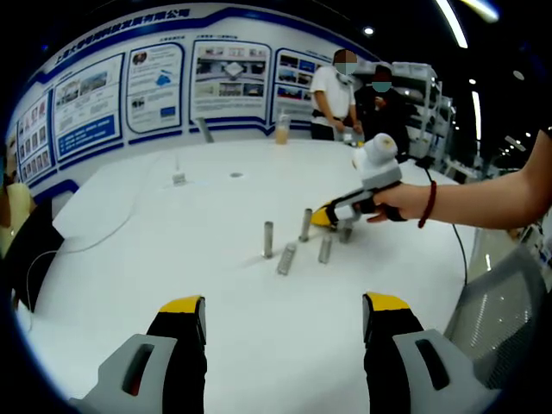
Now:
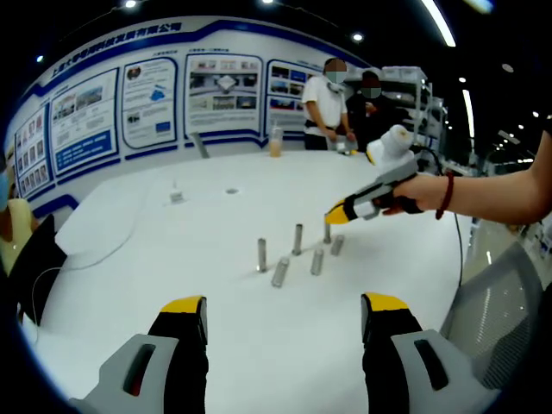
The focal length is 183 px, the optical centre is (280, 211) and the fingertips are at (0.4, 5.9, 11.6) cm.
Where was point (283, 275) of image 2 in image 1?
[289, 262]
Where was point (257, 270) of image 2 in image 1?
[262, 256]
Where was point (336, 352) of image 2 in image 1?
[337, 344]
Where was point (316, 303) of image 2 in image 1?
[323, 293]
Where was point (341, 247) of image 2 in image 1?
[350, 236]
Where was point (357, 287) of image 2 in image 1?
[365, 279]
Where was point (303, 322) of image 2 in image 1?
[308, 313]
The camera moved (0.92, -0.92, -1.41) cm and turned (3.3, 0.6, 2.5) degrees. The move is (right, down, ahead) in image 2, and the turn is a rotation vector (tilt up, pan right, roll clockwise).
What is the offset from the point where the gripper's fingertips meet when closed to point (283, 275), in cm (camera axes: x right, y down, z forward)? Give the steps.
Match in image 1: (289, 262)
Lens distortion: small
Corrected for the turn = (289, 262) rotated by (-3.3, -0.6, -2.5) degrees = (290, 273)
Shift in x = 290 - 283 = 7 px, too small to triangulate
Depth: about 26.6 cm
Right of the camera: about 0.4 cm
Down from the camera: about 9.8 cm
Offset = (right, down, depth) - fingertips = (0.4, 9.8, 26.6) - (0.4, 5.9, 11.6) = (0.0, 3.9, 15.0) cm
Would the fingertips close on that exact spot? no
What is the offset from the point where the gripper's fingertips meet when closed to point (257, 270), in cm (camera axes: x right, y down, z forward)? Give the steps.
Match in image 1: (262, 256)
Lens distortion: small
Corrected for the turn = (262, 256) rotated by (-3.3, -0.6, -2.5) degrees = (262, 268)
Shift in x = 262 - 257 = 5 px, too small to triangulate
Depth: about 27.6 cm
Right of the camera: about -3.6 cm
Down from the camera: about 9.3 cm
Offset = (right, down, depth) - fingertips = (-3.6, 9.3, 27.6) - (0.4, 5.9, 11.6) = (-4.0, 3.4, 16.0) cm
Would the fingertips close on that exact spot? no
